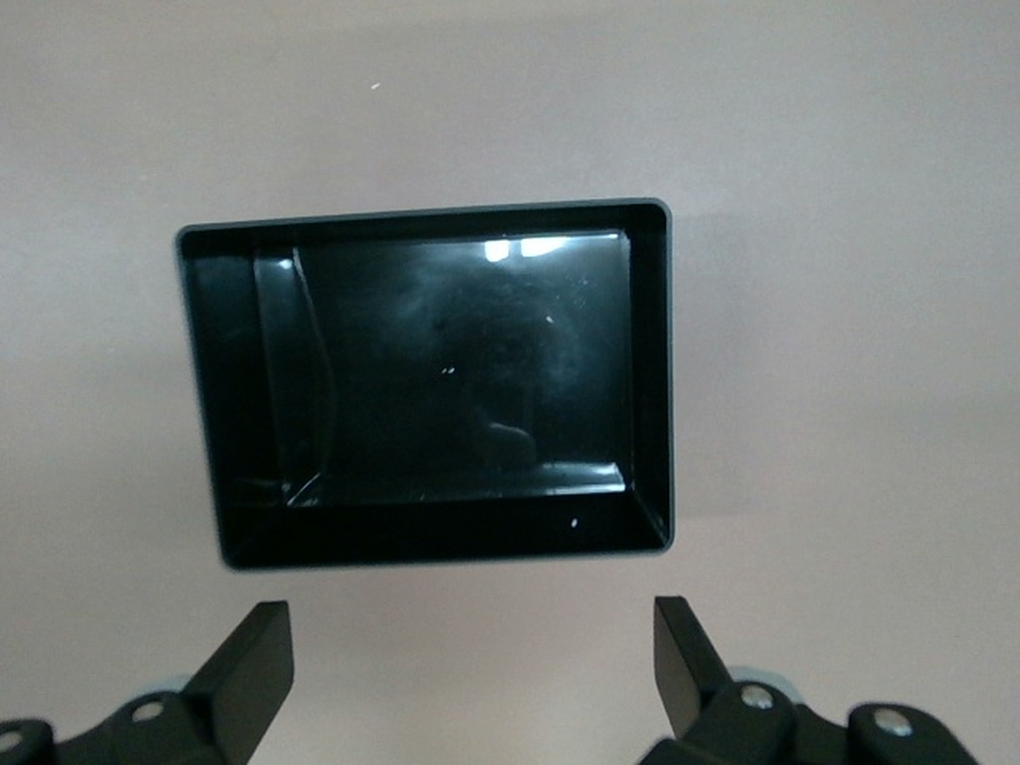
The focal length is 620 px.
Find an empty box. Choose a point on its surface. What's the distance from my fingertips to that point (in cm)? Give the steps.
Where the fingertips would meet: pixel (473, 609), depth ~ 16.4 cm
Empty box: pixel (646, 384), depth ~ 47.4 cm
Ahead = object depth - fingertip depth = 47.4 - 16.4 = 31.0 cm
Right of the fingertips ~ 11.2 cm
Down from the fingertips ~ -6.0 cm
Straight-line distance = sqrt(ahead**2 + right**2 + down**2) = sqrt(31.0**2 + 11.2**2 + (-6.0)**2) = 33.5 cm
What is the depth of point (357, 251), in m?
0.498
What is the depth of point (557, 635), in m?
0.555
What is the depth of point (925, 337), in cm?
49.7
